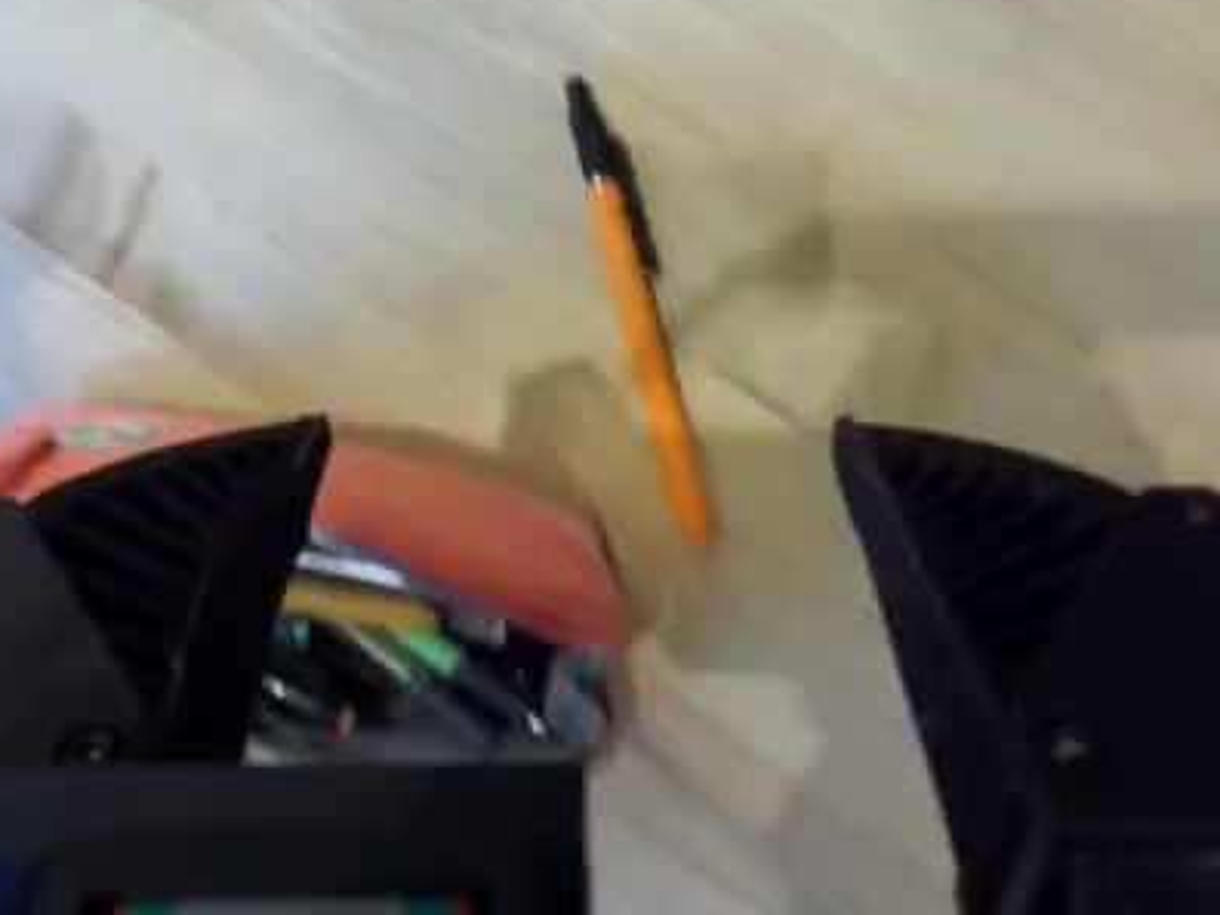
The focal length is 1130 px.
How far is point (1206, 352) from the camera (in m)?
0.319
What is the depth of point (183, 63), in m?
0.383
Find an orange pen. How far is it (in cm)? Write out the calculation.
Pixel: (633, 312)
Opposite edges: (589, 90), (694, 544)
Apparent span = sqrt((694 - 589)^2 + (544 - 90)^2) = 466 px
Actual span: about 14.3 cm
Depth = focal length * actual span / apparent span = 1130 * 14.3 / 466 = 34.7 cm
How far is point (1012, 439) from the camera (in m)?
0.330
